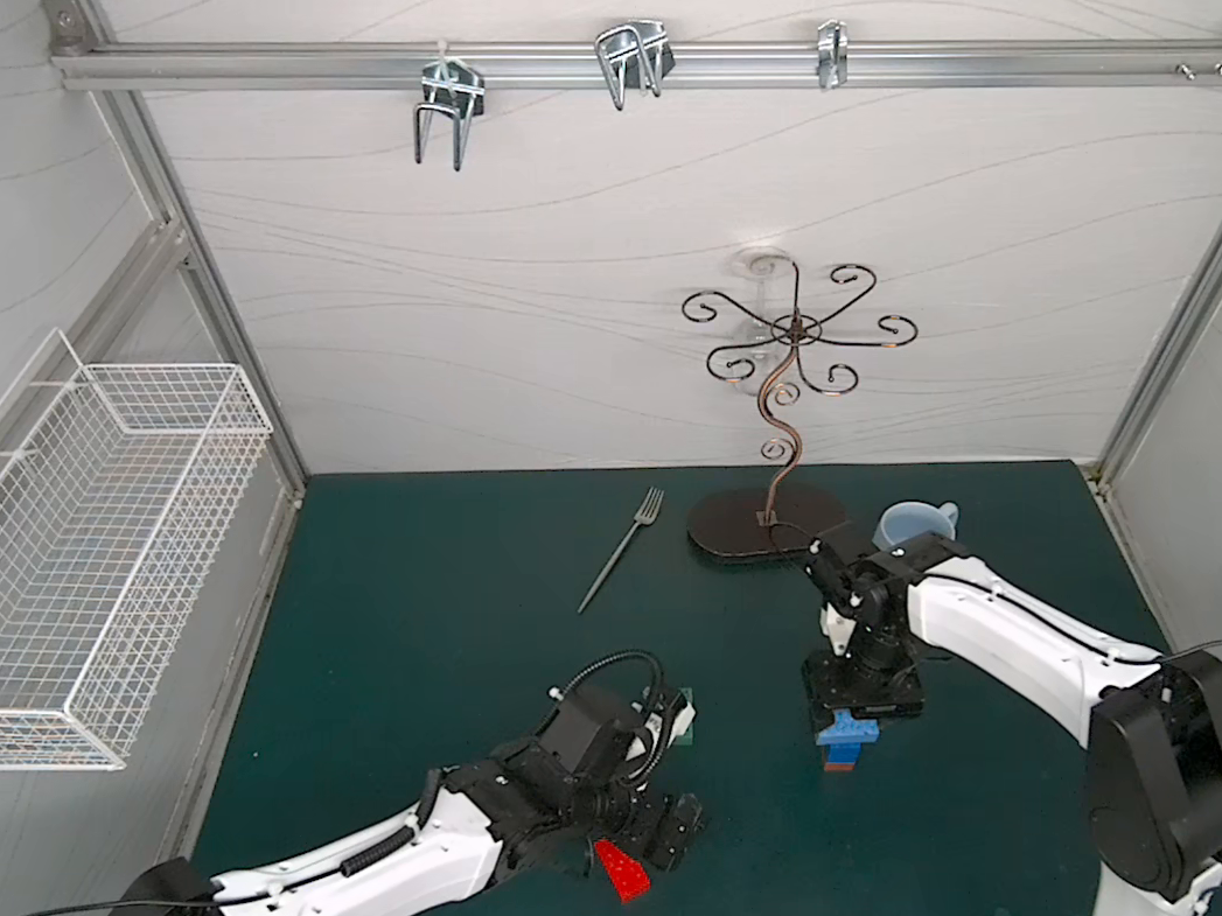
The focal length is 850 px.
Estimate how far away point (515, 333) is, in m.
1.119
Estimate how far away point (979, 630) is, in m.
0.614
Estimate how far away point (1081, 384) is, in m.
1.160
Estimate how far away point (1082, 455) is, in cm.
127.3
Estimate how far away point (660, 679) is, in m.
0.719
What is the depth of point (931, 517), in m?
1.104
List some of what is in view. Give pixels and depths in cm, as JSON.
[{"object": "red long lego brick", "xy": [630, 879], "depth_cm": 85.6}, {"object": "silver metal fork", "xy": [654, 500], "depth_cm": 119.0}, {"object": "brown metal mug tree", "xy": [749, 523], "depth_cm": 116.9}]
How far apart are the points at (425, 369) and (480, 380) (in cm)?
7.3
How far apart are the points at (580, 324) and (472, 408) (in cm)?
21.5
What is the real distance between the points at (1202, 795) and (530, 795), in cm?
45.2
